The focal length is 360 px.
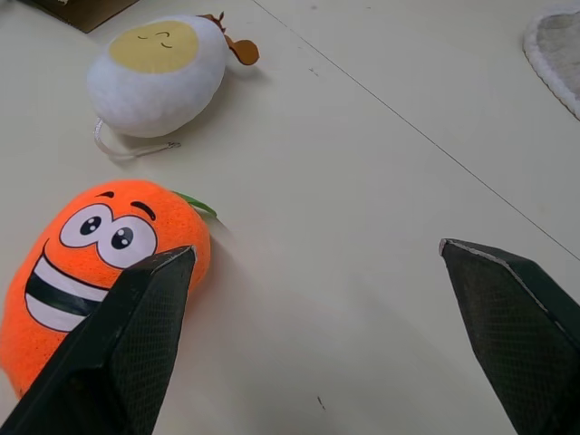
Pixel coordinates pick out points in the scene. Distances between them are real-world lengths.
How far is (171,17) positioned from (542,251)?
0.906 feet

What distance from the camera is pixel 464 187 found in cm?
23.8

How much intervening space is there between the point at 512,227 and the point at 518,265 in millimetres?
182

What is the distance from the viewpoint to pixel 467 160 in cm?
25.1

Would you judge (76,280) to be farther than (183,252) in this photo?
Yes

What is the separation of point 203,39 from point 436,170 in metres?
0.172

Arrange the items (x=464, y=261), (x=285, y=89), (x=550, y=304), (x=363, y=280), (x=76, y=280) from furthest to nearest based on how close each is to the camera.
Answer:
(x=285, y=89), (x=363, y=280), (x=76, y=280), (x=464, y=261), (x=550, y=304)

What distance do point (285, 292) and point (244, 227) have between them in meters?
0.042

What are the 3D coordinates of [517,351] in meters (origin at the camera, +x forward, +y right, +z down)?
(0.069, 0.046, 0.026)

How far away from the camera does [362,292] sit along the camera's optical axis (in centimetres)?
18.0

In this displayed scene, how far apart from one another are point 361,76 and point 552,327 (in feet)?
0.820

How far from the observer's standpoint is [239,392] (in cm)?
14.9

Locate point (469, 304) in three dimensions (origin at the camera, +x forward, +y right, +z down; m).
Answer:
(0.088, 0.046, 0.021)

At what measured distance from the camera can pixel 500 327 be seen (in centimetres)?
7.5

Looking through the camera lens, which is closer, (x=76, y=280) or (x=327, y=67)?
(x=76, y=280)

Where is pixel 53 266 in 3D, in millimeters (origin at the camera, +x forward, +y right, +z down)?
(135, -89, 19)

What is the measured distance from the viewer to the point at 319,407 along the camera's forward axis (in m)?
0.152

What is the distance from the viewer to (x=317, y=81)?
0.265 metres

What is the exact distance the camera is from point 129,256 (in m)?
0.139

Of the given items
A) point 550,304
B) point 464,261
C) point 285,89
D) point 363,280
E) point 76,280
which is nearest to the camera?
point 550,304

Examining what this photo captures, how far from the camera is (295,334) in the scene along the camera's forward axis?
168 millimetres

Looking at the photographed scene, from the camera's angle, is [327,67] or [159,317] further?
[327,67]

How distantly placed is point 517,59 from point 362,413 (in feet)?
1.117
